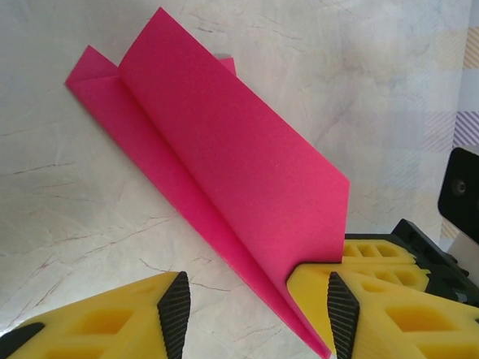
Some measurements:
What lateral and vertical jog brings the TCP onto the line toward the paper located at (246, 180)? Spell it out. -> Left by zero centimetres / up by one centimetre
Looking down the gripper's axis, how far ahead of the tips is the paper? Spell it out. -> Five centimetres
